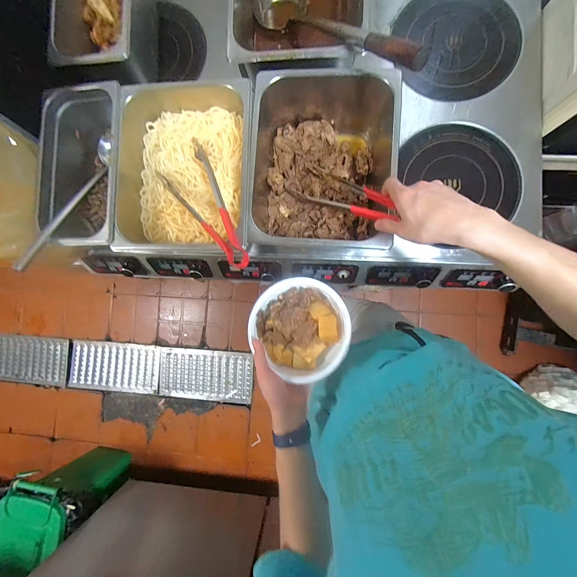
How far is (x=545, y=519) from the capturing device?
0.512 ft

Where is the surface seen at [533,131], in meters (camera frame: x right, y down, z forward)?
(0.551, -0.353, 0.574)

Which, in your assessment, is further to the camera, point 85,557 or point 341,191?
point 85,557

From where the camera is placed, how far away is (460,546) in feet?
0.58

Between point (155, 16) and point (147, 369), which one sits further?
point (147, 369)

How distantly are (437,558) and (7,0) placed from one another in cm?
102.8

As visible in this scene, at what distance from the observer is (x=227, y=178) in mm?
515

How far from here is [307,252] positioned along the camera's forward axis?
0.58 meters

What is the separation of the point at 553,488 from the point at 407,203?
0.969 ft

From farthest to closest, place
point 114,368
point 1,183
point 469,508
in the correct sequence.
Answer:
point 114,368 > point 1,183 > point 469,508

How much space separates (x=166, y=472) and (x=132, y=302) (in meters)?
1.09

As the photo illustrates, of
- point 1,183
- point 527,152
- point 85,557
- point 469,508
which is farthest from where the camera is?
point 85,557

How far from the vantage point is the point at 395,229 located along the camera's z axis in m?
0.37

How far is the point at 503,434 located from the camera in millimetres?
206

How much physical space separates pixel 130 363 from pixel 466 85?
2038mm

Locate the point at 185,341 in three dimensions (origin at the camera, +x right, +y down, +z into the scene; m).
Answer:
(-0.642, 0.331, 1.561)

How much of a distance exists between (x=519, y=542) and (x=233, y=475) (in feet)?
5.80

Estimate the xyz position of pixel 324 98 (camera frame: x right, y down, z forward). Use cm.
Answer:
(8.4, -43.9, 58.7)

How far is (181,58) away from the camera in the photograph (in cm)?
65.7

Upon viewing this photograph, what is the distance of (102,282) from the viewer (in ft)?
5.31

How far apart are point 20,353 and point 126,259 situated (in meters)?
1.94

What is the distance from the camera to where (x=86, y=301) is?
1.68 m

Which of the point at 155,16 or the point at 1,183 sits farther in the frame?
the point at 155,16
